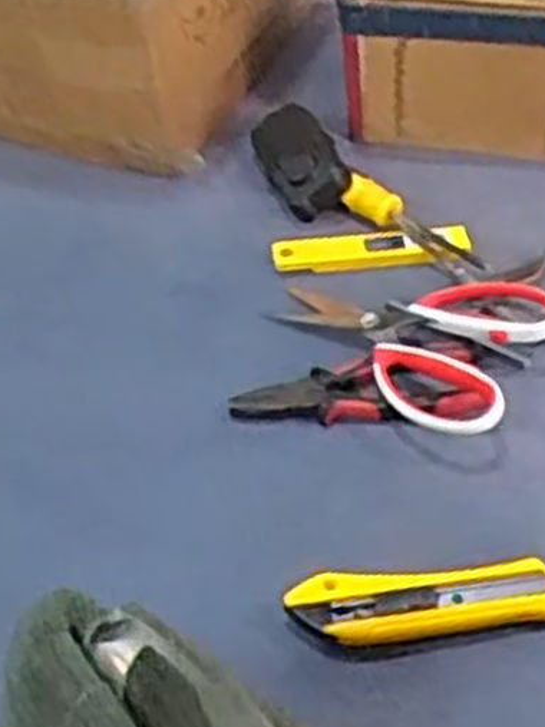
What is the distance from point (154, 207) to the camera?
2.750 ft

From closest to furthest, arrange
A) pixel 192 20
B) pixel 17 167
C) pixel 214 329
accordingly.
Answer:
pixel 214 329 < pixel 192 20 < pixel 17 167

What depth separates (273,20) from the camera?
93.3 centimetres

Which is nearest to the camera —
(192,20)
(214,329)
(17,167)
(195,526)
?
(195,526)

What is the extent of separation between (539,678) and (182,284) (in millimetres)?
348

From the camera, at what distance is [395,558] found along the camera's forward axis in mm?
605

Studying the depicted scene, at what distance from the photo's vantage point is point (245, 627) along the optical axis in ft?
1.924

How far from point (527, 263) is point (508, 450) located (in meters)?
0.164

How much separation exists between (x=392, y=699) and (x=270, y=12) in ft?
1.913

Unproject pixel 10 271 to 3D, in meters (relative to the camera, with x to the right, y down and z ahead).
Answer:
(-0.180, -0.064, 0.804)

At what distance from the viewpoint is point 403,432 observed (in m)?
0.670

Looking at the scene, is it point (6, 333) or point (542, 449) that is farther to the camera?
point (6, 333)

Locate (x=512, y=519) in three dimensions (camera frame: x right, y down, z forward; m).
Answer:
(0.129, 0.084, 0.622)

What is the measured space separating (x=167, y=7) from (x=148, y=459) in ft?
1.023

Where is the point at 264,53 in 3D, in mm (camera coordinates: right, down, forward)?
(-7, -248, 909)

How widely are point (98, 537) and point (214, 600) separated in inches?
3.07

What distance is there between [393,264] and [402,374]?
0.355 ft

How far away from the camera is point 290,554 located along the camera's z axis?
0.611m

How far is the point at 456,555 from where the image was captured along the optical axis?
60.7cm

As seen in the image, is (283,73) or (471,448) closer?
(471,448)

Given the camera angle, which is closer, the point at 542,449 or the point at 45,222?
the point at 542,449

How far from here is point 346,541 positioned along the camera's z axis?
615mm

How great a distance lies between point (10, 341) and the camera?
74.7 centimetres
